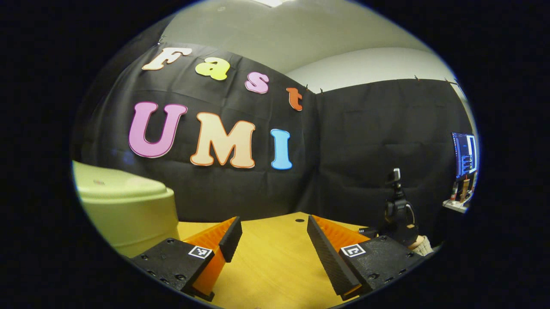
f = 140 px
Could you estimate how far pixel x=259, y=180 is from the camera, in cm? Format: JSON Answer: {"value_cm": 76.5}
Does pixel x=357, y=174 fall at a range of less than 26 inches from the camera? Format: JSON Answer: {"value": false}
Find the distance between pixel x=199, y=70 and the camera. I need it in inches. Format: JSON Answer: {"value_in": 22.5}
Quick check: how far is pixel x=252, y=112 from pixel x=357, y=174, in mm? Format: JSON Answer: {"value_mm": 848}
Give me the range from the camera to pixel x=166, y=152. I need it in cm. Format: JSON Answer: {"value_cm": 46.7}
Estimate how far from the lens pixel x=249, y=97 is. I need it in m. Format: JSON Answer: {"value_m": 0.782}
